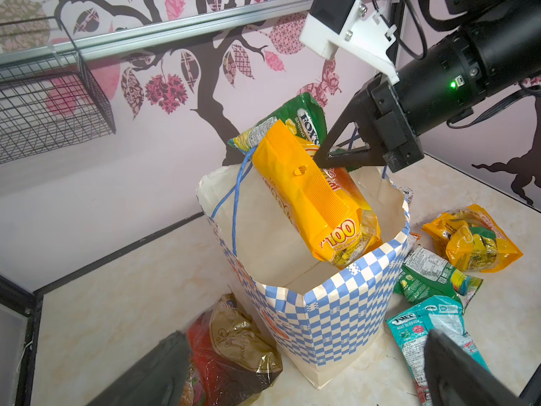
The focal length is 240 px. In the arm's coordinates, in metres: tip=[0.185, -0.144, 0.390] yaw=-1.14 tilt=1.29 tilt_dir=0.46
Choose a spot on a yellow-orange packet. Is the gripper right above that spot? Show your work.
Yellow-orange packet: pixel (329, 212)
Where the gripper would land: below the image
Gap right in the image: about 0.020 m
Gap up in the image: about 0.123 m
Image right, in the arm's axes = (cos(yaw), sin(yaw)) = (cos(-1.14), sin(-1.14)) = (0.418, -0.909)
Image up, in the arm's axes = (-sin(yaw), cos(yaw)) = (0.909, 0.418)
Move = gap right * image right + gap up * image up = 0.020 * (0.418, -0.909) + 0.123 * (0.909, 0.418) = (0.120, 0.033) m
New position = tip + move = (0.185, -0.144) + (0.120, 0.033) = (0.305, -0.111) m
Length of the move = sqrt(0.120^2 + 0.033^2) = 0.124 m
Lined up (within 0.02 m)? 0.124 >= 0.02, so no
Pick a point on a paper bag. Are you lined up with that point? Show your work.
Paper bag: pixel (319, 306)
Where the gripper would land: below the image
Gap right in the image: about 0.006 m
Gap up in the image: about 0.080 m
Image right, in the arm's axes = (cos(yaw), sin(yaw)) = (cos(-1.14), sin(-1.14)) = (0.418, -0.909)
Image up, in the arm's axes = (-sin(yaw), cos(yaw)) = (0.909, 0.418)
Move = gap right * image right + gap up * image up = 0.006 * (0.418, -0.909) + 0.080 * (0.909, 0.418) = (0.075, 0.028) m
New position = tip + move = (0.185, -0.144) + (0.075, 0.028) = (0.260, -0.116) m
Length of the move = sqrt(0.075^2 + 0.028^2) = 0.080 m
Lined up (within 0.02 m)? 0.080 >= 0.02, so no
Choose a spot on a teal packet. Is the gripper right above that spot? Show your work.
Teal packet: pixel (438, 312)
Where the gripper would land: below the image
Gap right in the image: about 0.218 m
Gap up in the image: about 0.167 m
Image right, in the arm's axes = (cos(yaw), sin(yaw)) = (cos(-1.14), sin(-1.14)) = (0.418, -0.909)
Image up, in the arm's axes = (-sin(yaw), cos(yaw)) = (0.909, 0.418)
Move = gap right * image right + gap up * image up = 0.218 * (0.418, -0.909) + 0.167 * (0.909, 0.418) = (0.243, -0.128) m
New position = tip + move = (0.185, -0.144) + (0.243, -0.128) = (0.428, -0.272) m
Length of the move = sqrt(0.243^2 + (-0.128)^2) = 0.275 m
Lined up (within 0.02 m)? 0.275 >= 0.02, so no
